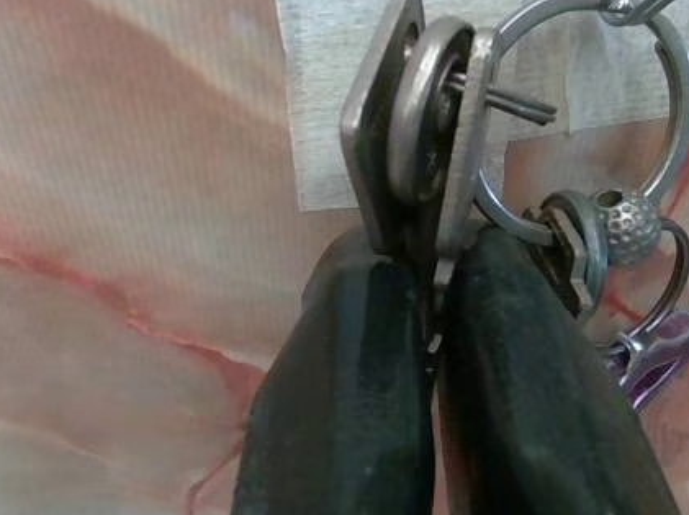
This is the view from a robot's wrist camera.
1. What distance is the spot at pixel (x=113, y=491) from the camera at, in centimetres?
15.9 cm or so.
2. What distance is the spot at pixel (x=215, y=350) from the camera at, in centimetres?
I'd estimate 13.3 cm.
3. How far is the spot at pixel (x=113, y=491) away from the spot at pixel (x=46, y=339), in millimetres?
Looks like 51 mm.
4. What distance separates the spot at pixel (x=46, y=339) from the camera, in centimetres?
It's 12.7 cm away.
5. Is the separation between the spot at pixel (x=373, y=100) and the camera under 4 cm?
No
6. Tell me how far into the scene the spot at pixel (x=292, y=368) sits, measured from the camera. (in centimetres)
Around 7.0 cm.
